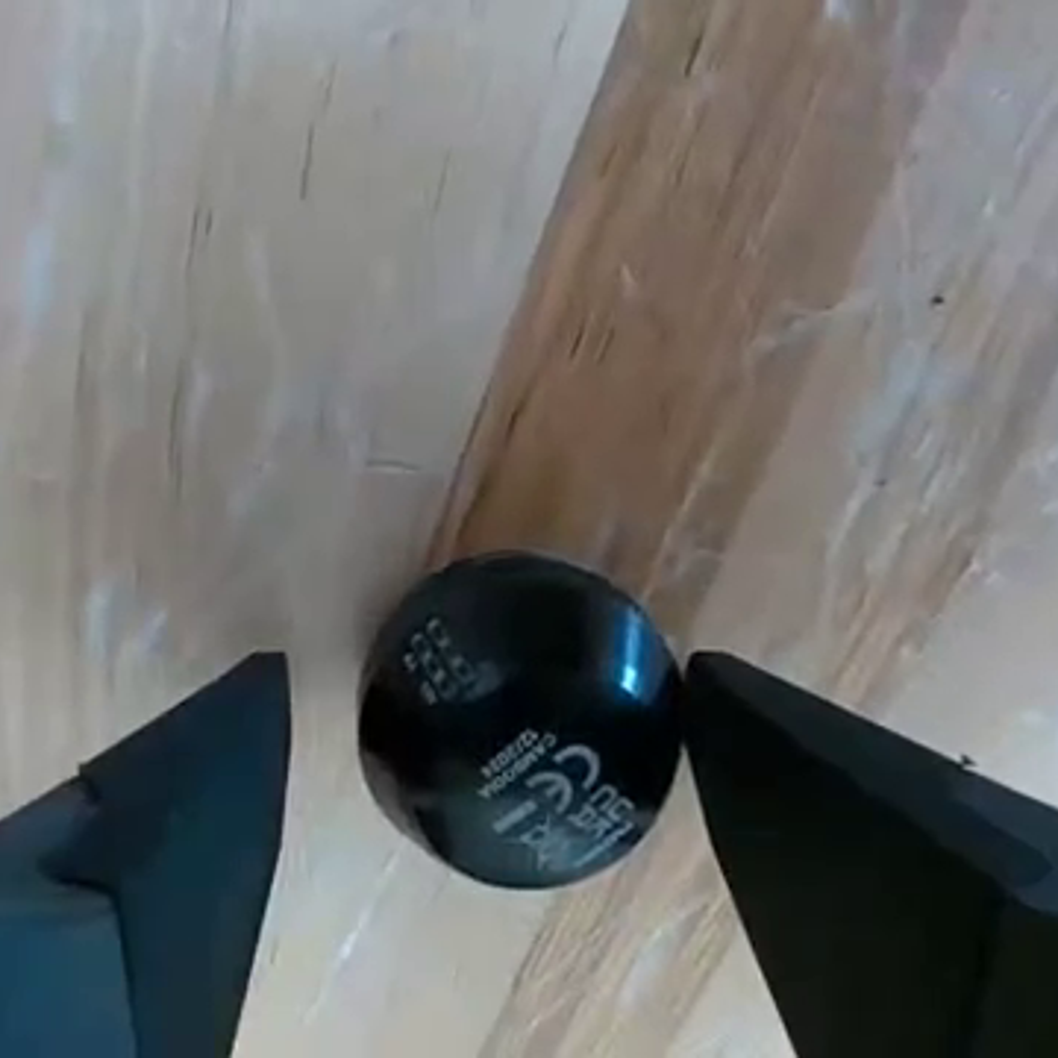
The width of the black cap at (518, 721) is 0.034 meters.
